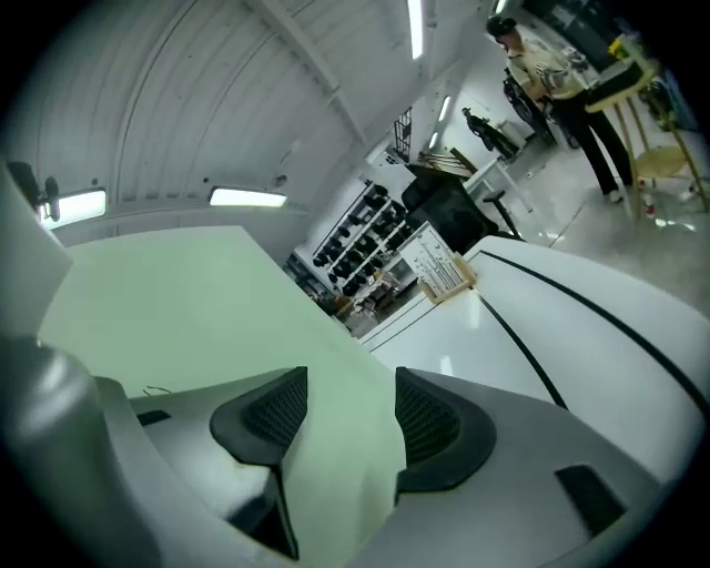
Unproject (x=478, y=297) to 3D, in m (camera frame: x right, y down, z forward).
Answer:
(0.206, 0.020, 0.234)

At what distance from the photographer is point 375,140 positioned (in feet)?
9.186

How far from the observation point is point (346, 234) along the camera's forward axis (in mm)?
3035

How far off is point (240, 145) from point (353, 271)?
2670 mm

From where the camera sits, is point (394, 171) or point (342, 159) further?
point (394, 171)

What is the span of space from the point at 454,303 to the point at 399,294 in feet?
9.580

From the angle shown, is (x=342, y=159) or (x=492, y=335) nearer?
(x=492, y=335)

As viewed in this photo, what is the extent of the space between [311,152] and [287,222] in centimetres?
161.3

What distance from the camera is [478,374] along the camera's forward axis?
144 millimetres

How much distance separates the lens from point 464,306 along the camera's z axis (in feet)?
0.825

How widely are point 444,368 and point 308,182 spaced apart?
3.642 metres

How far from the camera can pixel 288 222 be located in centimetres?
354.2

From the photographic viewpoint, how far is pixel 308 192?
3261mm

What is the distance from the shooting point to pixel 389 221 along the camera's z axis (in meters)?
2.741

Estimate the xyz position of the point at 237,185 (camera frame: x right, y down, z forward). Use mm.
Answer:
(-1497, -1320, 1781)

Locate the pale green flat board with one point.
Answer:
(189,300)

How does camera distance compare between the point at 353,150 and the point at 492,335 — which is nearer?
the point at 492,335

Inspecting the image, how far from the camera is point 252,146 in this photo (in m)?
1.490
